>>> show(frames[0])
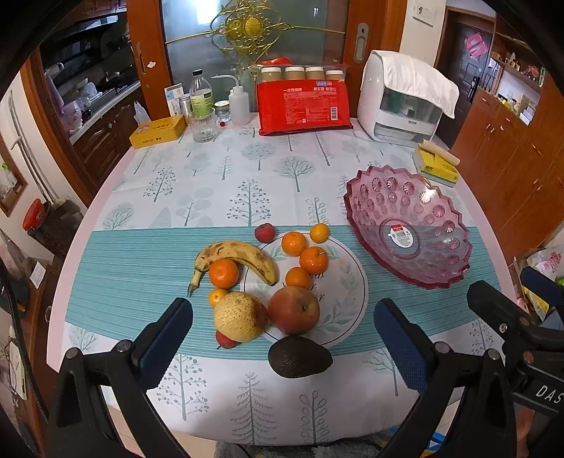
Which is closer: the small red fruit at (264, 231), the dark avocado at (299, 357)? the dark avocado
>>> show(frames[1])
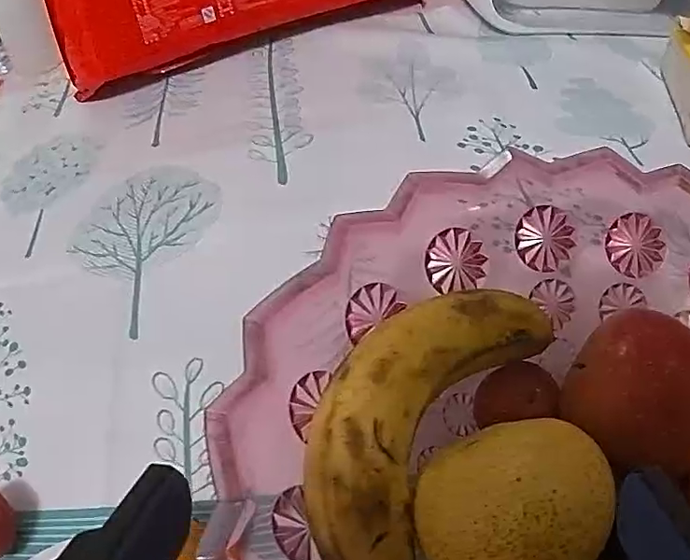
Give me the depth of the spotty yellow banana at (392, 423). 17.7 centimetres
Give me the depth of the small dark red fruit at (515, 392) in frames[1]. 21.0 centimetres
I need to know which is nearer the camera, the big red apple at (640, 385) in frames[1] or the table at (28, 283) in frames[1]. the big red apple
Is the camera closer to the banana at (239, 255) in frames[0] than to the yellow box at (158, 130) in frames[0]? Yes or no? yes
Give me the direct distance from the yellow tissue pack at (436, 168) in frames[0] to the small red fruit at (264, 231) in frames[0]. 50.3 centimetres
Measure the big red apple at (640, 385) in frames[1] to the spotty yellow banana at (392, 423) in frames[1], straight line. 8.4 centimetres
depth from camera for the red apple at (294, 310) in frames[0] 25.3 centimetres
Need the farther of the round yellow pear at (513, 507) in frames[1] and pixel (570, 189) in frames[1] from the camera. pixel (570, 189) in frames[1]
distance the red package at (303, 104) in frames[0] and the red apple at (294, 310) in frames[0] 53.0 centimetres
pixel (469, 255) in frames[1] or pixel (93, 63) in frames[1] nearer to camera pixel (469, 255) in frames[1]
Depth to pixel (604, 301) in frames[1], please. 23.9 centimetres
